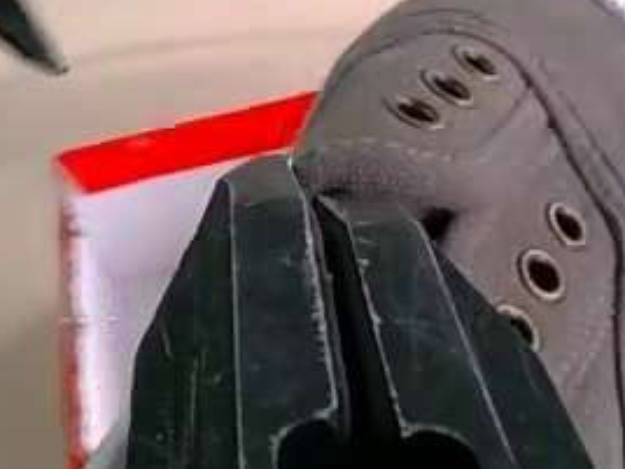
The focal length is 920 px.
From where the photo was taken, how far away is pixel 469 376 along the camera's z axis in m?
0.07

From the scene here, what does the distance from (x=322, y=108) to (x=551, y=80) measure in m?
0.03

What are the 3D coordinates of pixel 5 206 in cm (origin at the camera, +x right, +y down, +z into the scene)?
(-14.0, -1.3, 41.3)

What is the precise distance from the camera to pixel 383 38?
13.7cm

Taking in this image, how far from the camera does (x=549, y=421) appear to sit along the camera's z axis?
6.8cm

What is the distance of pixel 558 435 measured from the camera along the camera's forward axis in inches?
2.65

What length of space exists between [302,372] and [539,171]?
7.0 cm

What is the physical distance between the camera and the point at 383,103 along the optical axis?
12.4cm

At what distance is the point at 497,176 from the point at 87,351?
19.7 cm

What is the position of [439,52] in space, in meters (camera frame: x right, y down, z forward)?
(0.018, -0.026, 0.133)

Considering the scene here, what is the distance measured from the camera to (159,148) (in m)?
0.31

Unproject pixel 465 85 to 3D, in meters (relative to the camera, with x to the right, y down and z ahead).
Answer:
(0.021, -0.021, 0.129)

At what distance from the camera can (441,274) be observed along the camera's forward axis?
0.252 ft

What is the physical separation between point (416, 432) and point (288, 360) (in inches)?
0.40

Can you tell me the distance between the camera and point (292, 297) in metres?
0.07

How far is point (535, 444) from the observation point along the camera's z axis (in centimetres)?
6.6
